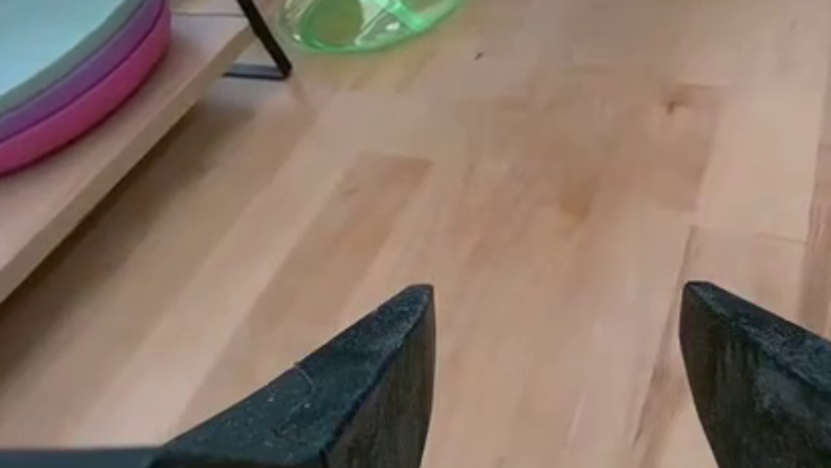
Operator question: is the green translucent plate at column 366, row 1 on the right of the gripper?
no
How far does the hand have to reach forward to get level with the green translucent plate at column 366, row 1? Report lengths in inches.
16.3
